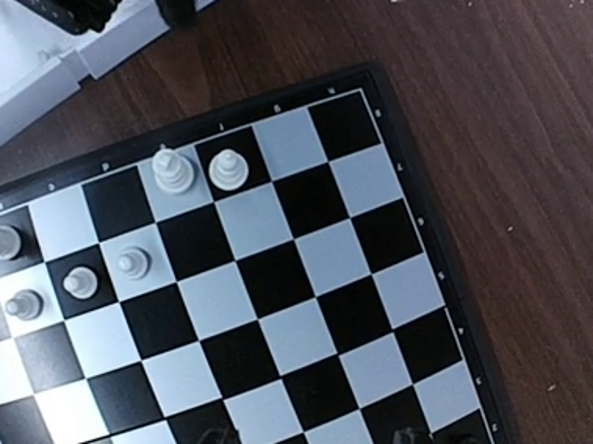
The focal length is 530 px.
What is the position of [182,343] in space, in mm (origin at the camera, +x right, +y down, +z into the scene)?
(-57, 61, 258)

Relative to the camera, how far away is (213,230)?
0.871 ft

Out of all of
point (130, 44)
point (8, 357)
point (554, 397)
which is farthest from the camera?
point (554, 397)

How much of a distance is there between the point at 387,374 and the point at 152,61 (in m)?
0.21

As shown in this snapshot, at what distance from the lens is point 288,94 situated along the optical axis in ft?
0.91

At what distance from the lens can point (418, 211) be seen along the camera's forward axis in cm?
28.1

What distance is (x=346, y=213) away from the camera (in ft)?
0.90

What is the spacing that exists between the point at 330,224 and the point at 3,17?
231 millimetres

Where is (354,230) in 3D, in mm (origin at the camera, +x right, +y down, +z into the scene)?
(30, 5, 275)

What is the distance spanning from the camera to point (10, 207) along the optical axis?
0.25 meters

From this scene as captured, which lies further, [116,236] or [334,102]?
[334,102]

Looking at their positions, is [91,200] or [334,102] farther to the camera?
[334,102]

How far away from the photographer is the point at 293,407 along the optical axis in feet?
0.86

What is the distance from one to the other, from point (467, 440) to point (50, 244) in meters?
0.25

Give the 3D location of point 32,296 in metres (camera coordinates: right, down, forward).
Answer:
(-0.134, 0.040, 0.247)

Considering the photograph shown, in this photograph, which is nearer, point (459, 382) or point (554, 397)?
point (459, 382)

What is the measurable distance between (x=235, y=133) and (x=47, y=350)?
15.0cm

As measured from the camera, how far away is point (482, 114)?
31.0 centimetres

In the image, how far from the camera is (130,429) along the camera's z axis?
250 millimetres

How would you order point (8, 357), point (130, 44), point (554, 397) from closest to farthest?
point (8, 357) → point (130, 44) → point (554, 397)

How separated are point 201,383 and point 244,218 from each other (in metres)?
0.09

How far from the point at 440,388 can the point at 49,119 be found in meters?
0.26

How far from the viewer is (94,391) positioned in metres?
0.25
